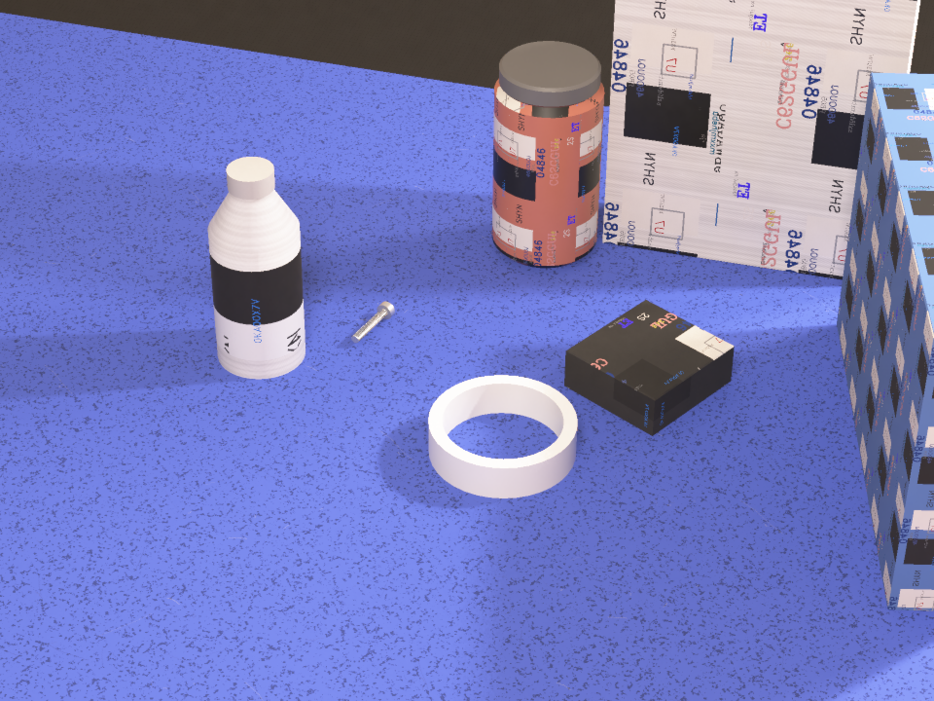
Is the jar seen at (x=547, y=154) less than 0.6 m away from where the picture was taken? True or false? false
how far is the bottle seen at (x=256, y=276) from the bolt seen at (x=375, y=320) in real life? 0.12 m
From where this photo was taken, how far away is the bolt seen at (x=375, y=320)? 1.45 m
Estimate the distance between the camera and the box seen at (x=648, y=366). 1.37 m
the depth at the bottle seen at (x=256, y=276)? 1.36 m
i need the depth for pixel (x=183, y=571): 1.26 m
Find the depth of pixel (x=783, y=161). 1.46 m
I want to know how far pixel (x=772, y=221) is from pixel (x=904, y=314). 0.30 m
